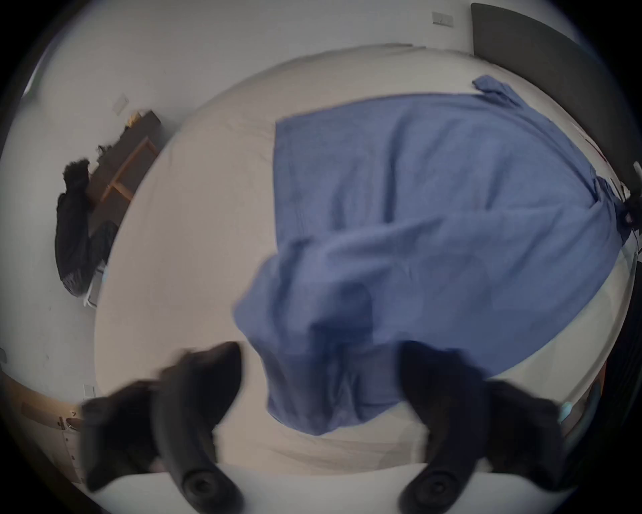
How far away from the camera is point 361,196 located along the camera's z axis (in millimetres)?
165

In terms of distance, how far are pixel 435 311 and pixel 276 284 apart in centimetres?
14.7

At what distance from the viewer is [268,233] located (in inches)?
6.98

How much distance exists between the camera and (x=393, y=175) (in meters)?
0.166

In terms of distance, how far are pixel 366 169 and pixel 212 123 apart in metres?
0.557

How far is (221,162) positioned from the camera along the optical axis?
27.3cm

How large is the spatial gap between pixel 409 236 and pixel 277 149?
0.681ft

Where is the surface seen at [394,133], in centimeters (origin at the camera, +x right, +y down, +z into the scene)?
(9.0, -15.3, 19.1)

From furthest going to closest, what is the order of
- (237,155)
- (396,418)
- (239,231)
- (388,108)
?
(237,155) > (388,108) > (239,231) > (396,418)

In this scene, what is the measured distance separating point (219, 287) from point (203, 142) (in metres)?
0.429

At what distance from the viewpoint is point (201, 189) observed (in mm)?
257

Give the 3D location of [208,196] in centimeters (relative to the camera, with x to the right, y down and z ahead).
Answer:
(-16.6, -9.1, 24.0)

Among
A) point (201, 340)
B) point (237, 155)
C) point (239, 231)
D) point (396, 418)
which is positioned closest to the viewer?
point (396, 418)

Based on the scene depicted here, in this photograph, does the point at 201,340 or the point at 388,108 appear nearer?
the point at 201,340

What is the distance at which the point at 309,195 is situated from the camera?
0.182m

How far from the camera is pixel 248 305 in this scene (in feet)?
0.501

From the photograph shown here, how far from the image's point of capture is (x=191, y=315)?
0.545 ft

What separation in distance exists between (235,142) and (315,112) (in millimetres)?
159

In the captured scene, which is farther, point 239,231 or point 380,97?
point 380,97

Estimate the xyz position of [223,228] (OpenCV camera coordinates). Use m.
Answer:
(-0.113, -0.034, 0.201)

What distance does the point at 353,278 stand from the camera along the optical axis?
162 mm

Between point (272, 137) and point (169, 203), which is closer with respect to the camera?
point (272, 137)

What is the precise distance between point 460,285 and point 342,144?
0.655 ft
